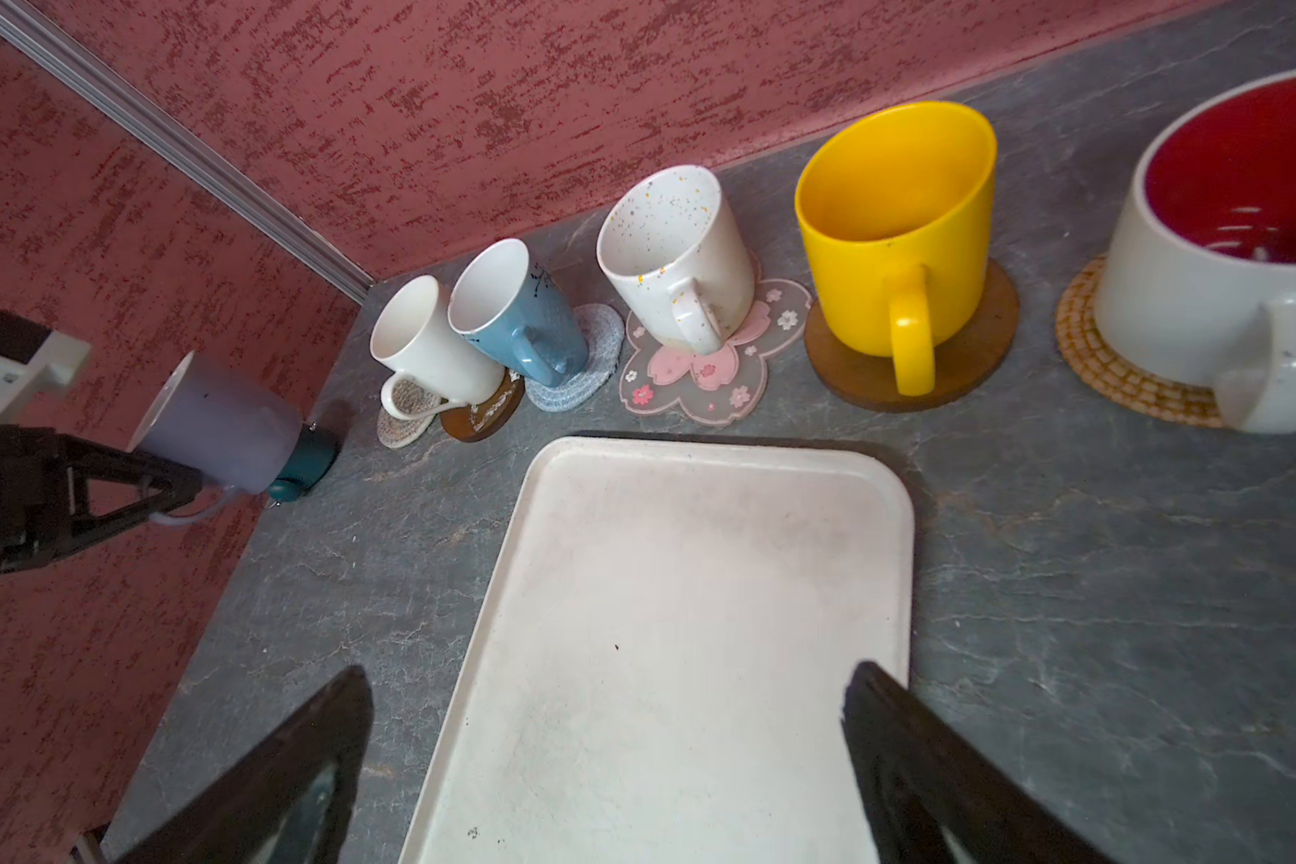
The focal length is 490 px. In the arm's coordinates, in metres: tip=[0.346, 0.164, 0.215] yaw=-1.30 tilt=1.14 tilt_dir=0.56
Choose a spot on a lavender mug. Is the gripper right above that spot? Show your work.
Lavender mug: pixel (218, 424)
Spot straight below the gripper: (821, 747)
Gap right in the image ~ -0.341 m
Gap up in the image ~ 0.187 m
Image right, in the arm's axes = (cos(yaw), sin(yaw)) = (cos(-1.30), sin(-1.30)) = (0.267, -0.964)
Image up, in the arm's axes = (-sin(yaw), cos(yaw)) = (0.964, 0.267)
Move = gap right * image right + gap up * image up = -0.341 * (0.267, -0.964) + 0.187 * (0.964, 0.267) = (0.089, 0.379) m
Target = tip + move = (0.346, 0.164) + (0.089, 0.379) = (0.435, 0.543) m
Distance to move = sqrt(0.089**2 + 0.379**2) = 0.389 m
Lined up (within 0.02 m)? 0.389 >= 0.02, so no
